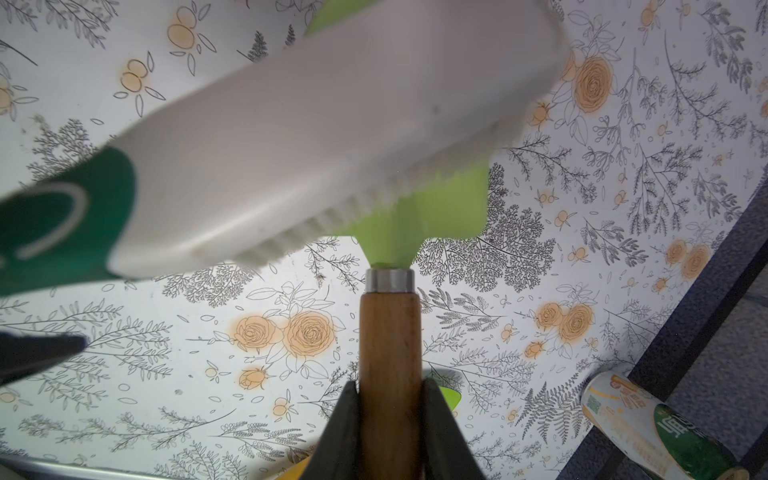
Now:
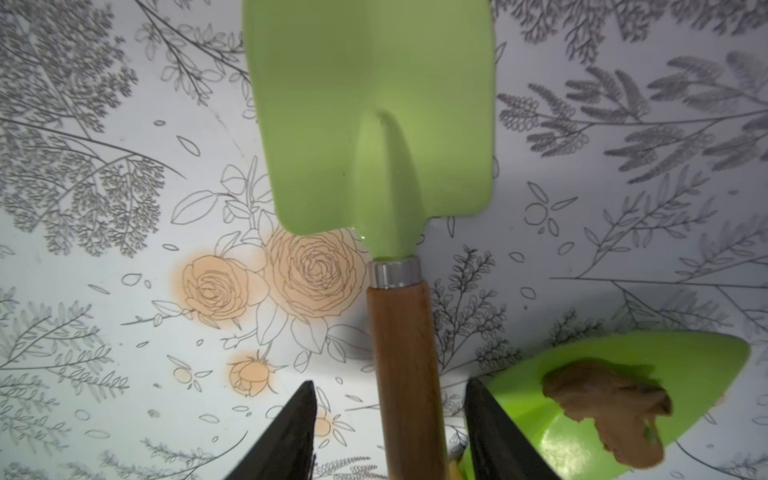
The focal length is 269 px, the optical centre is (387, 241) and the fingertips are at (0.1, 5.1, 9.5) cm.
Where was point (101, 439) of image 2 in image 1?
[129, 404]
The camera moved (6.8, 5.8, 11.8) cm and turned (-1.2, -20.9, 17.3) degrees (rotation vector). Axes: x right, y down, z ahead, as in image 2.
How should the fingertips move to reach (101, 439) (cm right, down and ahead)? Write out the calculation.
In image 1: (129, 404)
Lens distortion: small
Corrected for the turn = (129, 404) rotated by (1.2, 20.9, -17.3) degrees = (317, 408)
Shift in x = 317 - 101 = 216 px
Pixels from centre = 317 - 387 = -70 px
Depth = (focal length * move right - pixels from centre * move ahead) / shift = (269 * 6.8 - (-70) * 11.8) / 216 = (1829.2 - (-826)) / 216 = 2655.2 / 216 = 12.3 cm
Right of the camera ~ -13.1 cm
Down from the camera ~ 8.4 cm
From the fingertips = (right, down, depth) - fingertips = (-13.1, 8.4, 12.3) - (0.1, 5.1, 9.5) = (-13.2, 3.3, 2.8) cm
Would the fingertips close on that exact spot? no
